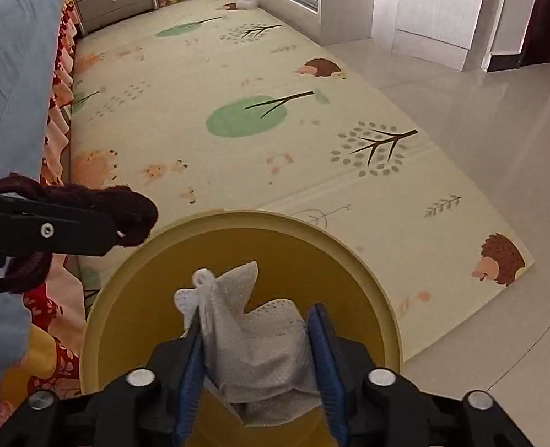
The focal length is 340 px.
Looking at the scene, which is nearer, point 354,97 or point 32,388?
point 32,388

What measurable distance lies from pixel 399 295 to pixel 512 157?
0.585 m

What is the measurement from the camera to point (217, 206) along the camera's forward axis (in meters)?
0.682

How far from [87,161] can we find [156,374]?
86.1 centimetres

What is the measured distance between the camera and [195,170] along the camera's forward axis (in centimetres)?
74.1

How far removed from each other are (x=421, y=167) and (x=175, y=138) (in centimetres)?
60.0

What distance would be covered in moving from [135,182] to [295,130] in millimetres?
398

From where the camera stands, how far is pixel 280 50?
106.0 cm

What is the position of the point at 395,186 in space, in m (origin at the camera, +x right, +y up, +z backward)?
(0.262, 0.082, -0.702)

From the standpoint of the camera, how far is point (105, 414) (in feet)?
0.194

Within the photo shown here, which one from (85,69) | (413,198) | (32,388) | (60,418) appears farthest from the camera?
(85,69)

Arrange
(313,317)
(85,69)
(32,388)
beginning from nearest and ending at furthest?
(313,317) < (32,388) < (85,69)

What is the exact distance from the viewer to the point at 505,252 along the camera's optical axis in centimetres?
59.7

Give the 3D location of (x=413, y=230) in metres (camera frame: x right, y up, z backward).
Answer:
(0.276, -0.013, -0.636)

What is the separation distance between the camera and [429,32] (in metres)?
0.960

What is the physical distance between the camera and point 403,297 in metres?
0.558

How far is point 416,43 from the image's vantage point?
102.0 cm

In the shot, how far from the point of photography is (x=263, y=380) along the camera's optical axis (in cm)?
9.6

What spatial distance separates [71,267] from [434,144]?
87.8 centimetres

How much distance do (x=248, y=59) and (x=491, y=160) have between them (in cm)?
80.3

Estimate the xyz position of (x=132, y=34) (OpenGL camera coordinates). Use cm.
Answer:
(-63.4, 86.6, -126.8)

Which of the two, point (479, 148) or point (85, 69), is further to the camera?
point (85, 69)

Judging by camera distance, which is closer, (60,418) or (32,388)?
(60,418)
